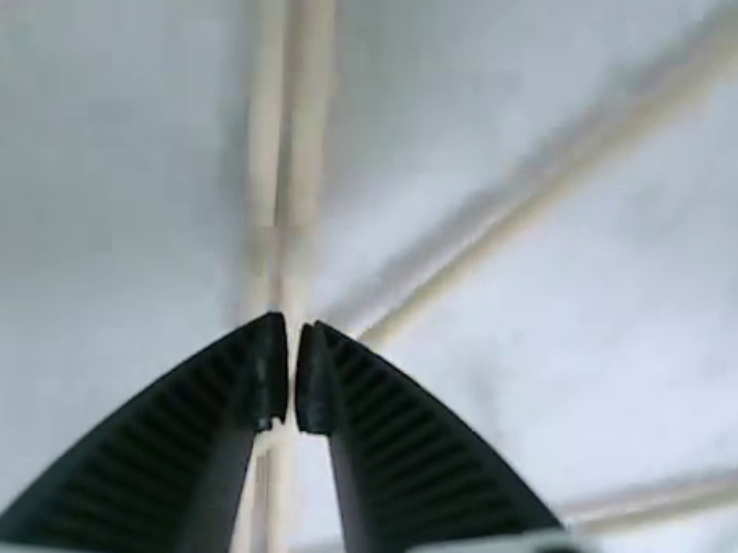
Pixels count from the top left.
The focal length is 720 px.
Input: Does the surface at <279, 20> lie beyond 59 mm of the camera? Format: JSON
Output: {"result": true}
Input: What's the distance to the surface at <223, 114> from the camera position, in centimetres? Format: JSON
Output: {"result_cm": 11.7}
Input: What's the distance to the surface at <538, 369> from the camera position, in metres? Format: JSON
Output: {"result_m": 0.147}
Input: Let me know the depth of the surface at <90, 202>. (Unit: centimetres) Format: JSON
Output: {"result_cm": 12.5}
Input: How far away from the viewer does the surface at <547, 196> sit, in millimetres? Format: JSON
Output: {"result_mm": 127}
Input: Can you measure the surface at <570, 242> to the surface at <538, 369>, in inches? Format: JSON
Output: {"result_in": 1.1}
